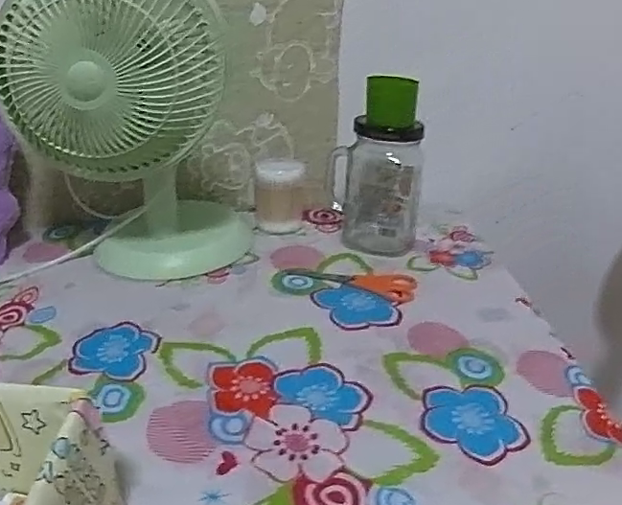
Nearer to camera: the spot at pixel (469, 35), or the spot at pixel (145, 150)?
Answer:
The spot at pixel (145, 150)
Distance from the spot at pixel (260, 46) to the spot at pixel (332, 357)?
Answer:
About 39.1 cm
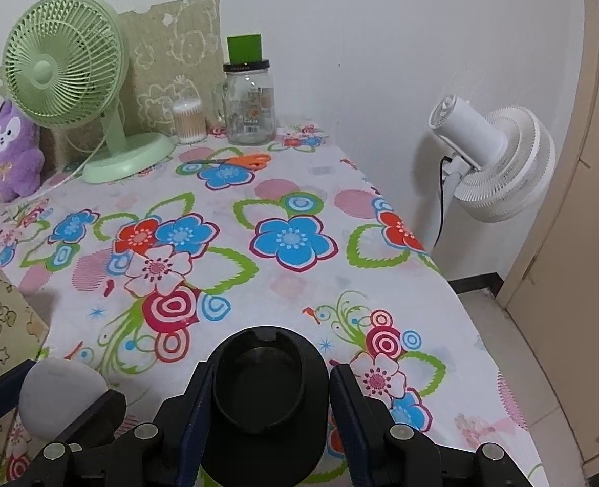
Nearer to camera: the spot at pixel (173, 477), or the spot at pixel (217, 381)?
Answer:
The spot at pixel (173, 477)
Distance from the spot at pixel (361, 168) to the spot at pixel (373, 79)?
Answer:
About 22.0 cm
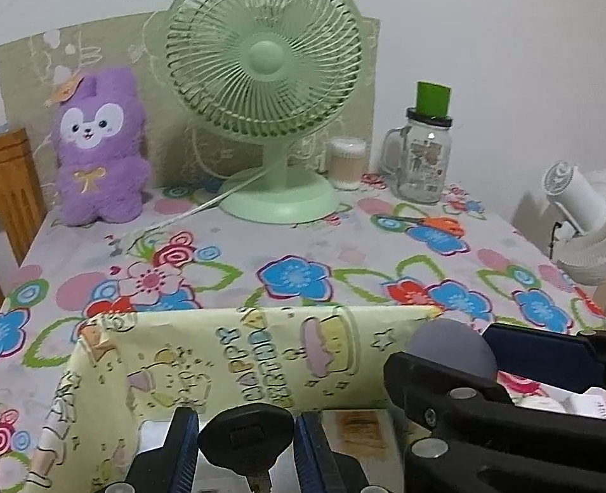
Nearer to camera: the spot at pixel (387, 414), or the spot at pixel (120, 84)?
Answer:
The spot at pixel (387, 414)
Distance from the spot at pixel (120, 84) to the spot at pixel (277, 434)?
Answer:
About 51.7 cm
